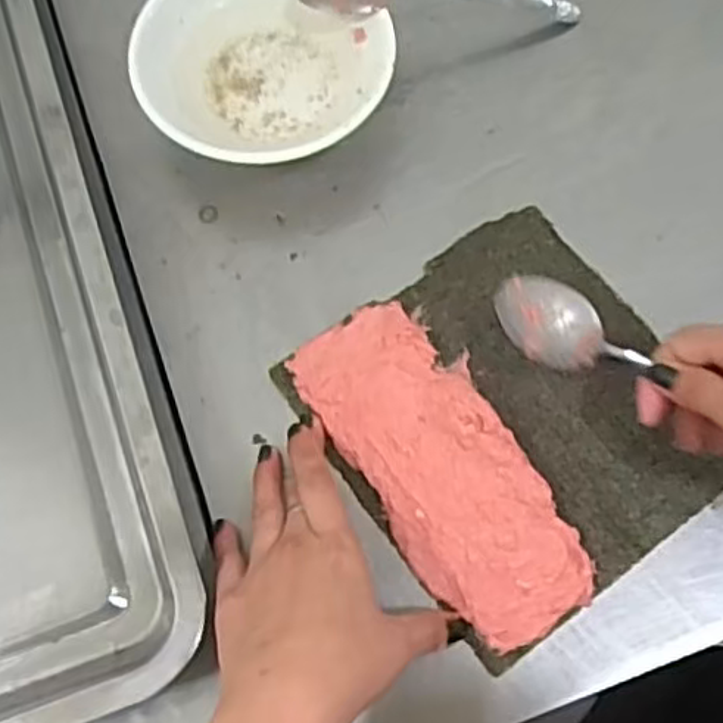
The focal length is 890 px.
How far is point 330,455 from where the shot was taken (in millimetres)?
466

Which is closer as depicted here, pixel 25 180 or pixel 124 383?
pixel 124 383

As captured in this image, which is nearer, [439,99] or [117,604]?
[117,604]

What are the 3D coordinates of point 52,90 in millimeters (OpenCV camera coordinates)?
(-169, -148, 499)

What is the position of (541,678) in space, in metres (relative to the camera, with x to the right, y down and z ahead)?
(0.088, 0.155, 0.431)

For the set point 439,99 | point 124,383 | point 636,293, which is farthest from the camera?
point 439,99

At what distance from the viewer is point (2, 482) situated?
0.481m

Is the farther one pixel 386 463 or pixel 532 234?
pixel 532 234

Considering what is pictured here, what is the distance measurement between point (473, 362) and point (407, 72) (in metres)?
0.190

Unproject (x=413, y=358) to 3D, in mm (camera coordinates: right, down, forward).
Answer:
(28, -2, 476)

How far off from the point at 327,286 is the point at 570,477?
171 millimetres

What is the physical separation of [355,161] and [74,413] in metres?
0.215

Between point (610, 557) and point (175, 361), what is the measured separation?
25.2cm

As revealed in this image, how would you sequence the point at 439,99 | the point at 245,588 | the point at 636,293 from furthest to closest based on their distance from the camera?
the point at 439,99
the point at 636,293
the point at 245,588

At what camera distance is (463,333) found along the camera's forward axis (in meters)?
0.486

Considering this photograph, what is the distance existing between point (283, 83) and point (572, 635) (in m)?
0.351

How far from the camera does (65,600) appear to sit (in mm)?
454

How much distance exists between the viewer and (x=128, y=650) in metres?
0.450

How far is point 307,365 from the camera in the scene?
482mm

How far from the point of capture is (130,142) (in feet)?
1.781

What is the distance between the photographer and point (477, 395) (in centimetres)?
45.9

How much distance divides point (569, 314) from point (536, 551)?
0.120 m

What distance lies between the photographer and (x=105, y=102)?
54.8cm
